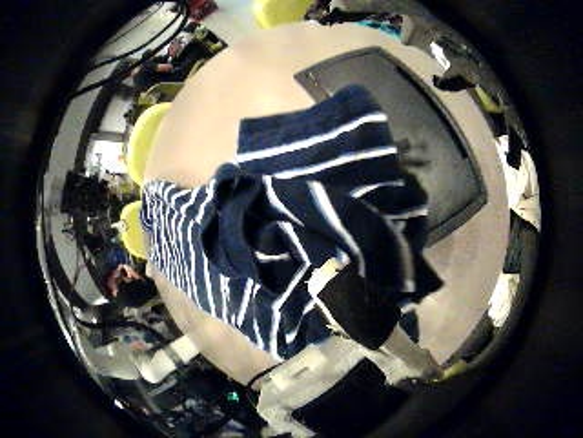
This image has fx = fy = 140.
Tell me the depth offset from the surface at (x=239, y=126) to the surface at (x=170, y=239). No need to be exact. -> 0.07 m
Along the viewing direction, how far away is the surface at (x=321, y=150)? No need to be exact. -> 0.11 m
Are the camera and the surface at (x=272, y=97) separated by more than 0.05 m? Yes or no? -> Yes
How far away does the surface at (x=168, y=258) sit from the point where this was shot? No need to be exact. -> 0.24 m
depth of the surface at (x=186, y=185)
No need to be exact. -> 0.20 m
How far is the surface at (x=288, y=232) from me, looking through this camera? No need to be exact. -> 0.09 m
Measure the surface at (x=186, y=185) to the surface at (x=170, y=239), straight line. No need to be exact. -> 0.12 m
How far is it from the surface at (x=272, y=97) over to the surface at (x=239, y=126)? No need to be exact. -> 0.05 m
